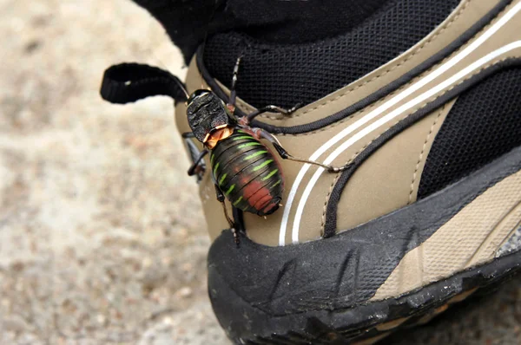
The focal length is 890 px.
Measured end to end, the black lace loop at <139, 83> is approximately 2.7 centimeters.
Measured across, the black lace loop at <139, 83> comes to 1.2 centimeters.
